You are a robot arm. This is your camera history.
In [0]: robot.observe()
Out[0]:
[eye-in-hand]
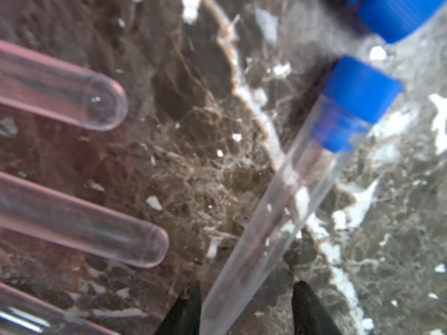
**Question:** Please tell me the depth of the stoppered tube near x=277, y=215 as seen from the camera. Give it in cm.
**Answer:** 8.5

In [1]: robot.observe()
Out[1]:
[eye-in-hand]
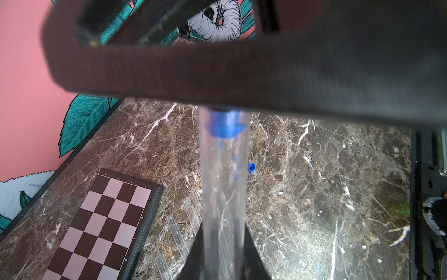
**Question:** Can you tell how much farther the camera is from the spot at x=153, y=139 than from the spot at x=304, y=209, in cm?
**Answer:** 8.4

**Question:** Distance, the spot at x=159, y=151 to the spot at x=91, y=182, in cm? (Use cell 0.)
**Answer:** 2.7

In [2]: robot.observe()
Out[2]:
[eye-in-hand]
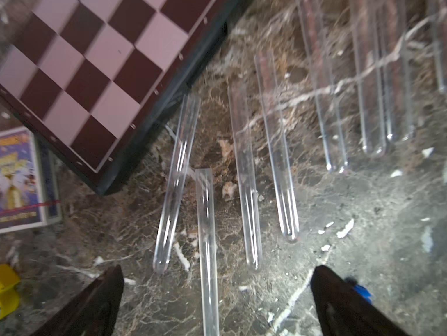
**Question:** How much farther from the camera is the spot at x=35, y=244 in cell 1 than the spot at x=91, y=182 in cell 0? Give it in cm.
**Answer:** 22.8

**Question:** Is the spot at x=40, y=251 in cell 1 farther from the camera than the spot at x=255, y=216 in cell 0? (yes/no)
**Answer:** Yes

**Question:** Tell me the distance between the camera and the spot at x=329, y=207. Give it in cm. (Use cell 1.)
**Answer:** 31.6

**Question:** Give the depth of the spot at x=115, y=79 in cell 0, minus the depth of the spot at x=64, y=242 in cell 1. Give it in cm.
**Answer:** -21.9

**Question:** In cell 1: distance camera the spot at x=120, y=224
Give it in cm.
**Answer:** 29.6

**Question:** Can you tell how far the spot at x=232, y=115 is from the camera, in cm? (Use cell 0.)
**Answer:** 6.9

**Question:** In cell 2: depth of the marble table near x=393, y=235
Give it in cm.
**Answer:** 16.9

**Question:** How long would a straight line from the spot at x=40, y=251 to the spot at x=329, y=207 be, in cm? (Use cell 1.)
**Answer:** 58.0

